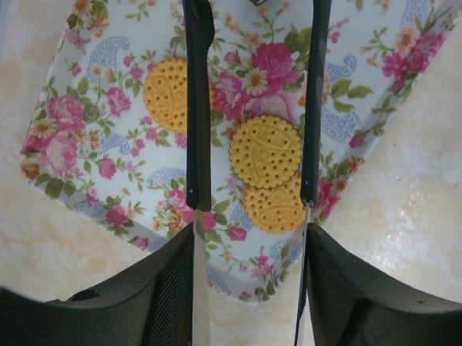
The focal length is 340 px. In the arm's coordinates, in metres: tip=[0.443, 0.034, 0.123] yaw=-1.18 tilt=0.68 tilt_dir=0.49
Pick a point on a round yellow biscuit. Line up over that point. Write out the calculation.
Round yellow biscuit: at (266, 144)
Where the gripper would land: (262, 192)
Error right in the image ≈ 0.003 m
Error up in the image ≈ 0.033 m
Image right, in the arm's axes = (cos(yaw), sin(yaw)) = (cos(-1.18), sin(-1.18)) = (0.381, -0.925)
Image up, in the arm's axes = (-sin(yaw), cos(yaw)) = (0.925, 0.381)
Move = error right × image right + error up × image up = 0.003 × (0.381, -0.925) + 0.033 × (0.925, 0.381) = (0.032, 0.010) m
Goal = tip + move = (0.443, 0.034) + (0.032, 0.010) = (0.475, 0.044) m
Length of the move = √(0.032² + 0.010²) = 0.034 m
Already lined up (within 0.02 m)? 0.034 ≥ 0.02, so no
